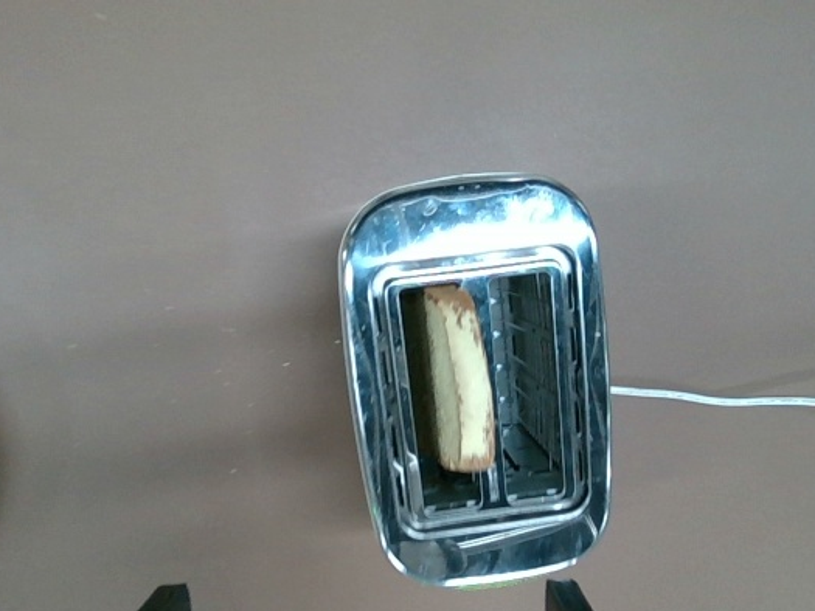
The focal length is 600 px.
By my estimate, the bread is 12 inches from the camera.
Lengthwise, the bread comes in at around 4 inches.
